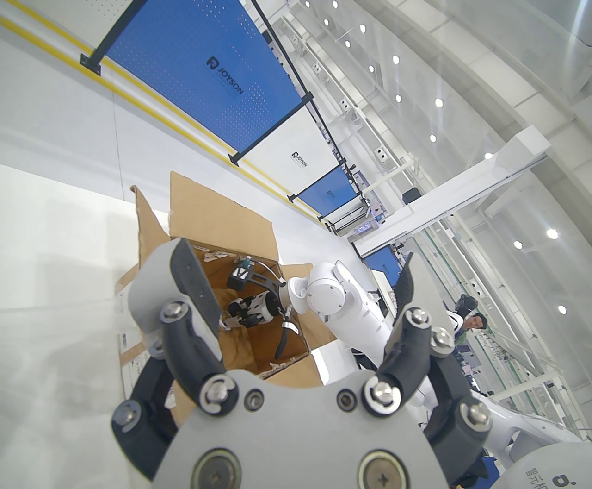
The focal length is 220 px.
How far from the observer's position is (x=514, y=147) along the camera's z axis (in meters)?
4.701

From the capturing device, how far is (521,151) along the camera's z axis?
4.581 meters

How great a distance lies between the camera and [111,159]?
120.7 centimetres

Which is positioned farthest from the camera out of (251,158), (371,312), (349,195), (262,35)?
(349,195)

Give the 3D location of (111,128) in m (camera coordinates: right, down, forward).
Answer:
(-1.206, -0.737, 1.320)

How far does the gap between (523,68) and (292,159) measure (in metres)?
6.466

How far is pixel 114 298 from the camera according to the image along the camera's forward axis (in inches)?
14.07

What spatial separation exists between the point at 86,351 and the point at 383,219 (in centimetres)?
634.1

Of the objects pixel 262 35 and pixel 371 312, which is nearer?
pixel 371 312

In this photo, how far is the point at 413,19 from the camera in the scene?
5.439m

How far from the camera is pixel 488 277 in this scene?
252.60 inches

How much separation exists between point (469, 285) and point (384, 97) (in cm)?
629.5

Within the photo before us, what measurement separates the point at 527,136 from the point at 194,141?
6.703 meters

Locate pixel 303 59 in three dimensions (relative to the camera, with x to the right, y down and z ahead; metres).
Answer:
(0.059, -5.012, 5.794)

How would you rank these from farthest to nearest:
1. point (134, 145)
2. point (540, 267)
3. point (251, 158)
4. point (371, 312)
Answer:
1. point (540, 267)
2. point (251, 158)
3. point (134, 145)
4. point (371, 312)

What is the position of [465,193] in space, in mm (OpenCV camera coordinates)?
(4075, -1259, 5349)

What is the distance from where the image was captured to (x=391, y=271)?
626.5 cm

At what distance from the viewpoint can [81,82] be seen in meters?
1.270

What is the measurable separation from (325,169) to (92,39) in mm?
2854

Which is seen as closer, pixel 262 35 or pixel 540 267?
pixel 262 35

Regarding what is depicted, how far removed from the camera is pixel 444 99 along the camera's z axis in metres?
5.845

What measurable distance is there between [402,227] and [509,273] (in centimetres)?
373.7

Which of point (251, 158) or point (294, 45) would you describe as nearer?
point (251, 158)
